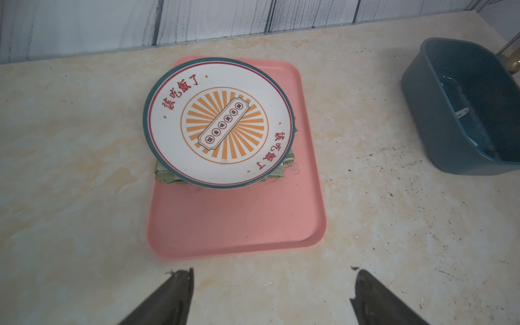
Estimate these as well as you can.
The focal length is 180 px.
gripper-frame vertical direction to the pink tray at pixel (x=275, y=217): Down.
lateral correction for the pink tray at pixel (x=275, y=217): Right.
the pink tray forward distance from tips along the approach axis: 12.5 centimetres.
